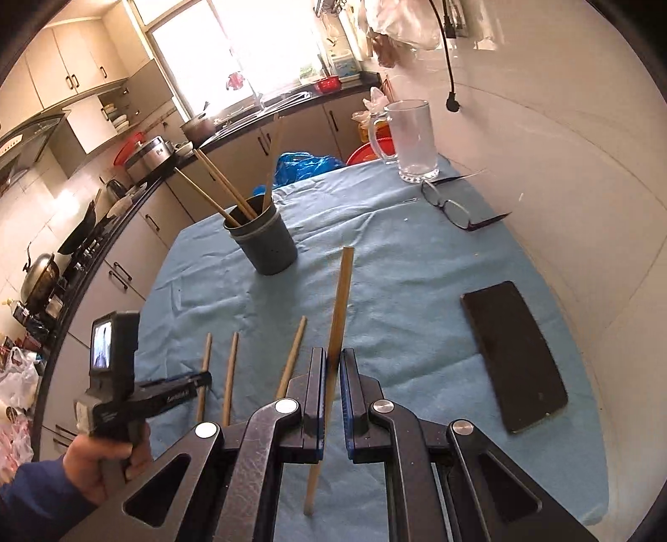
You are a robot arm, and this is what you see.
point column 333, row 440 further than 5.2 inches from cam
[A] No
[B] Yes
B

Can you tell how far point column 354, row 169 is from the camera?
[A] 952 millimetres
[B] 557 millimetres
B

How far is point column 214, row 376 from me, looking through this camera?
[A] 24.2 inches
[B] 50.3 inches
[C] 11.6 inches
C

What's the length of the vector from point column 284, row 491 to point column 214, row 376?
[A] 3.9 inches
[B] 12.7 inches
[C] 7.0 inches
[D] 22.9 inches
C

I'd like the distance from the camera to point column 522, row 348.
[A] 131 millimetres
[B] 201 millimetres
B

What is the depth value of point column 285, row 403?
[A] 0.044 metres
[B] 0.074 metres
B

